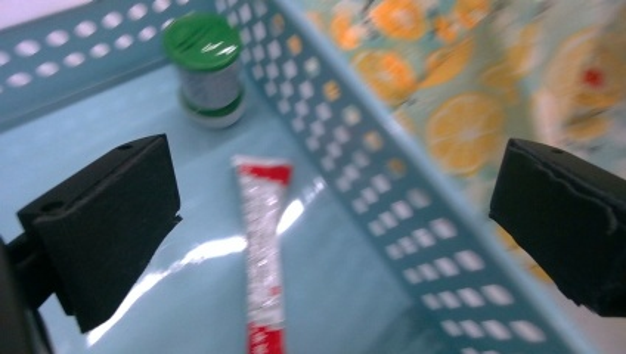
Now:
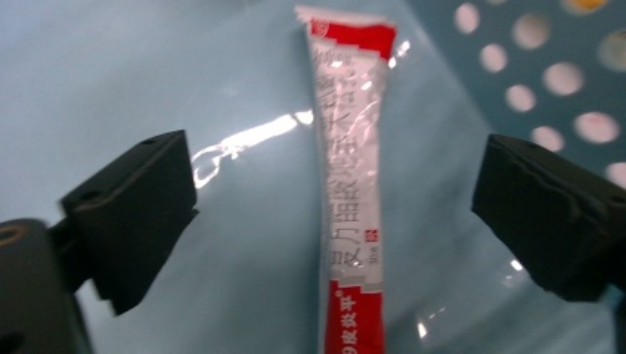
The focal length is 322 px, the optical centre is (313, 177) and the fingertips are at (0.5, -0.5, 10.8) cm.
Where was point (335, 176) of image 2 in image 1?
[252, 254]
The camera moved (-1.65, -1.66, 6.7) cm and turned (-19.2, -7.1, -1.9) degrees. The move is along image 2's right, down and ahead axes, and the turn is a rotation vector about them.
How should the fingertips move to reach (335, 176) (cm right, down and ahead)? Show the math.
Same point in image 1: (252, 254)
Lens distortion: small
Without the rotation = (252, 254) rotated by (19.2, 7.1, 1.9) degrees = (293, 143)
Parallax in x = 293 - 335 = -42 px
Pixels from centre = 293 - 313 = -20 px
Depth = (focal length * move right - pixels from centre * move ahead) / parallax = (322 * (-1.65) - (-20) * 6.7) / (-42) = (-531.3 - (-134)) / (-42) = -397.3 / (-42) = 9.5 cm
Right of the camera = (x - centre x) * depth / focal length = (335 - 313) * 9.5 / 322 = 0.6 cm
Down from the camera = (y - centre y) * depth / focal length = (176 - 177) * 9.5 / 322 = 0.0 cm
From the fingertips = (right, down, depth) - fingertips = (0.6, 0.0, 9.5) - (0.5, -0.5, 10.8) = (0.1, 0.5, -1.3) cm
Would the fingertips close on that exact spot? yes
